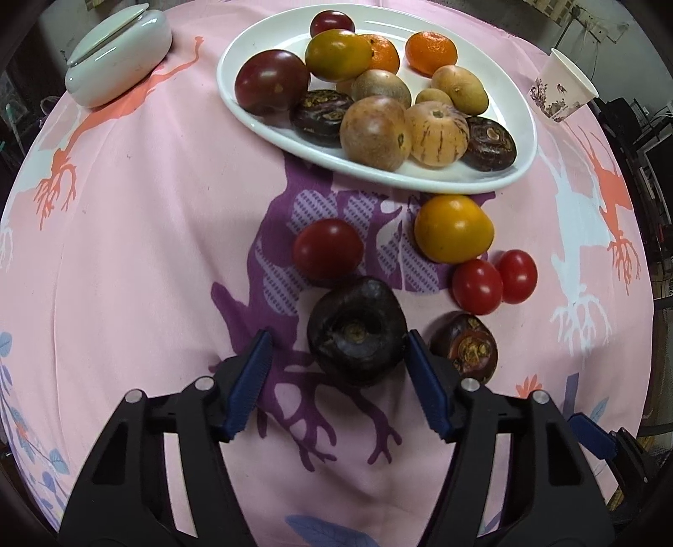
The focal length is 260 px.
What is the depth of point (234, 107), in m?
0.114
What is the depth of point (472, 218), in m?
0.111
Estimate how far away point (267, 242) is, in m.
0.133
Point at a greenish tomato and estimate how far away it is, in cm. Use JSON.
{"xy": [337, 56], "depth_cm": 11.6}
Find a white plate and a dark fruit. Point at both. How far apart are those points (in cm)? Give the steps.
White plate: at (512, 109), depth ≈ 15.6 cm
Dark fruit: at (356, 331), depth ≈ 10.6 cm
Gap in the image plane ≈ 22.3 cm
Depth gap = 15.6 − 10.6 = 5.0 cm
Distance = √(gap in the image plane² + depth gap²) = √(22.3² + 5.0²) = 22.9 cm
